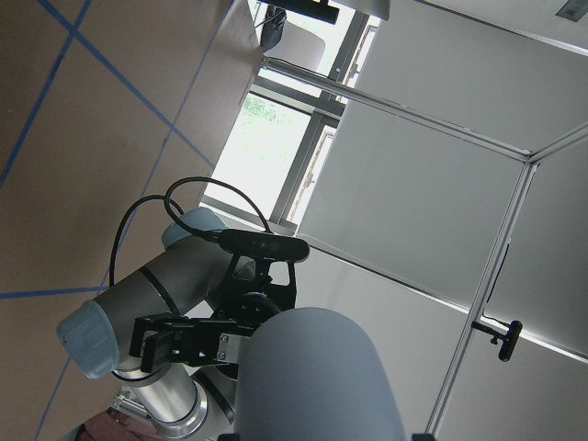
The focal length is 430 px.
1. From pixel (x=440, y=77), how far is pixel (x=394, y=162)? (in feet) No need to be exact. Format: JSON
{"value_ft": 2}
2. What is the depth value of pixel (x=358, y=58)? (in feet) No need to be exact. Format: JSON
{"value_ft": 9}
3. How far is pixel (x=494, y=265) located from pixel (x=535, y=312)? (in feet) No need to be exact. Format: JSON
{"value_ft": 5}
4. How far is pixel (x=394, y=162) from me, looking through this camera? (in feet) No need to be exact. Format: JSON
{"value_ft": 8}
